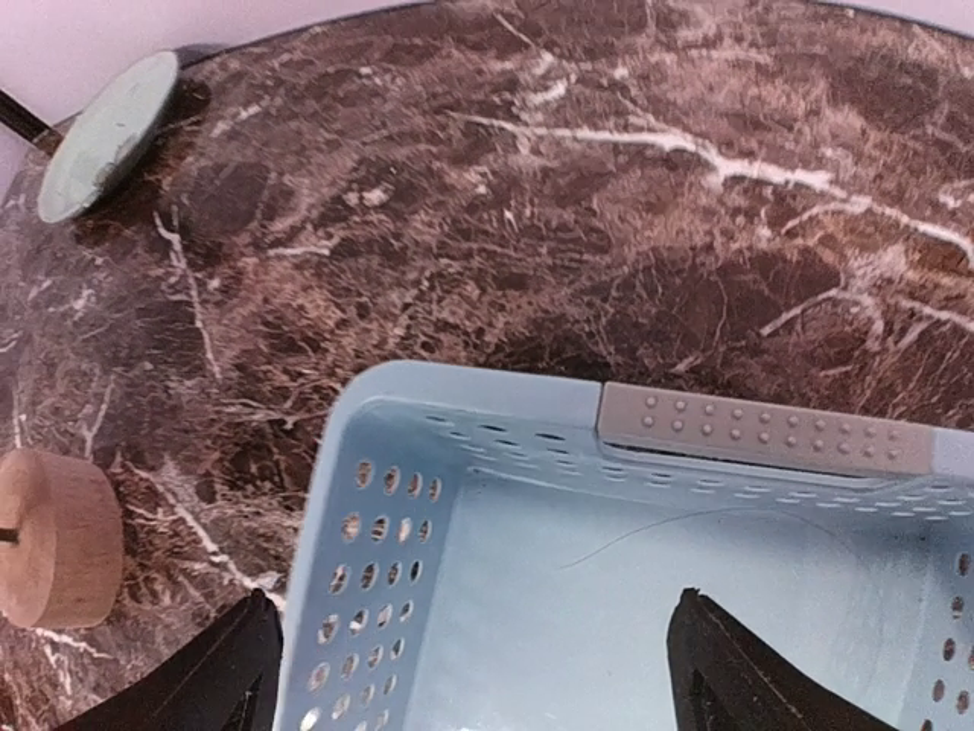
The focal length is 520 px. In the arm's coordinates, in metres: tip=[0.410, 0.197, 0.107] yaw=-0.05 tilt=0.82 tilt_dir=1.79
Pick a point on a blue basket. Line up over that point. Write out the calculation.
Blue basket: pixel (509, 532)
Spot straight below the gripper: (545, 589)
Offset right in the picture ≈ -0.014 m
Offset up in the picture ≈ 0.021 m
Picture right, in the arm's axes = (cos(yaw), sin(yaw)) = (cos(-0.05), sin(-0.05)) = (0.999, -0.050)
Picture up, in the arm's axes = (-sin(yaw), cos(yaw)) = (0.050, 0.999)
Move = offset right · picture right + offset up · picture up = -0.014 · (0.999, -0.050) + 0.021 · (0.050, 0.999) = (-0.013, 0.022) m
New position = tip + move = (0.410, 0.197) + (-0.013, 0.022) = (0.397, 0.219) m
Distance to move = √((-0.013)² + 0.022²) = 0.026 m
Lined up before moving (within 0.02 m)? 0.026 ≥ 0.02, so no
